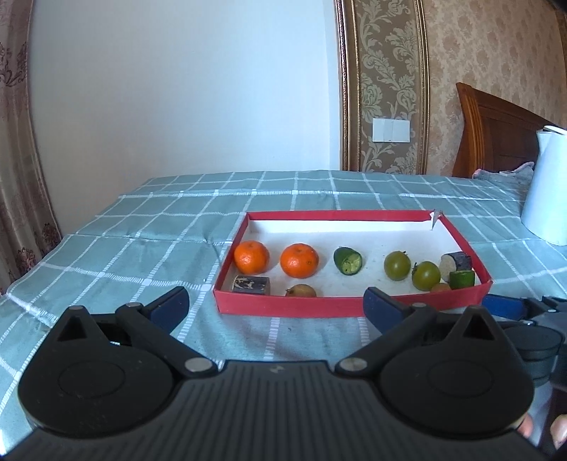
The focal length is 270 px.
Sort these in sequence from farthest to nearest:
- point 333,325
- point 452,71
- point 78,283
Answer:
1. point 452,71
2. point 78,283
3. point 333,325

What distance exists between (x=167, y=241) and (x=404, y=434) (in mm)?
427

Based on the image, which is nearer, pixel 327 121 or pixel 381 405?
pixel 381 405

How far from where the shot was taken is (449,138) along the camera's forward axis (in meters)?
0.998

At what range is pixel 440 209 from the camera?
473 mm

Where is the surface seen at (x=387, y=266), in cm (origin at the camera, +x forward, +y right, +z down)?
(29.3, 13.3, 5.0)

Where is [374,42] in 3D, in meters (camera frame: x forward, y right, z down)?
(0.737, 0.354, -0.653)

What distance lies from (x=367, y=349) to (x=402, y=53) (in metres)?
1.080

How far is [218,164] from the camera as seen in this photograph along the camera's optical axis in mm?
937

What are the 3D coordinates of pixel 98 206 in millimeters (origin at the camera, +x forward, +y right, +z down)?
(911, -730, -73)

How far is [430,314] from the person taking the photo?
82 mm

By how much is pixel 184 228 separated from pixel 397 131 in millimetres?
847

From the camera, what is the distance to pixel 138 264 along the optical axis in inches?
13.95

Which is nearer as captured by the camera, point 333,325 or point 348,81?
point 333,325

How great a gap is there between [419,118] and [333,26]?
0.489m

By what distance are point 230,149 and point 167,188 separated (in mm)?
326

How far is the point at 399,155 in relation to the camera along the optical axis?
937 mm

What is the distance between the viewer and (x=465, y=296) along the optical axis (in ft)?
0.740

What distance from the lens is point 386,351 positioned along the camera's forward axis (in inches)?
2.54

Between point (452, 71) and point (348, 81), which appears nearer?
point (348, 81)

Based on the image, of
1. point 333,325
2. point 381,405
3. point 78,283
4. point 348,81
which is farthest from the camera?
point 348,81

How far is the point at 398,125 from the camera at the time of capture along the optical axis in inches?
34.82

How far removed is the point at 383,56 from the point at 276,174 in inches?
24.35
